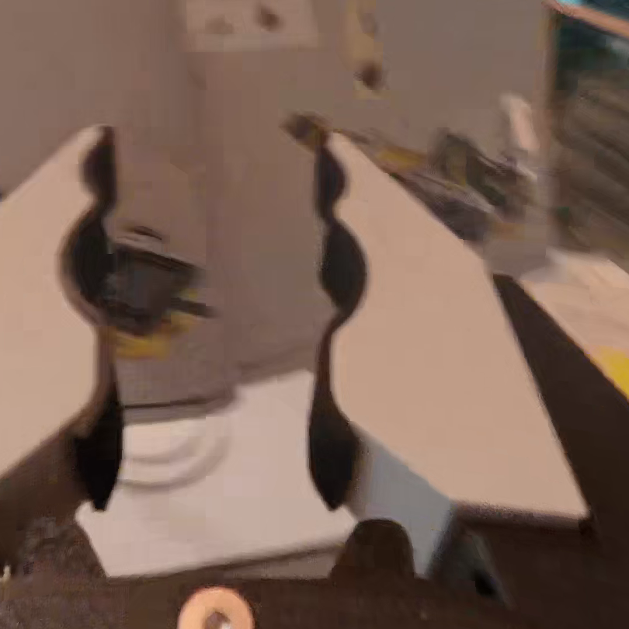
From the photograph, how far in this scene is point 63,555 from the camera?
0.060 meters

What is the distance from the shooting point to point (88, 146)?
115mm

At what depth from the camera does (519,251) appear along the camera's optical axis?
0.274 metres

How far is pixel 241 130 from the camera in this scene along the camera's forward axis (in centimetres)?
19.0

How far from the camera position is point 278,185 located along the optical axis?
201mm

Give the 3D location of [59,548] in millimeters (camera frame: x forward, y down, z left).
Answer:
(61, 21, 25)

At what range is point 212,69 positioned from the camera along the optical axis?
0.180 meters

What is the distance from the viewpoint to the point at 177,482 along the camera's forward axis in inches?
13.31

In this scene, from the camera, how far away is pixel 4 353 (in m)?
0.077

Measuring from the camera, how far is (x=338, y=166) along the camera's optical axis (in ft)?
0.396
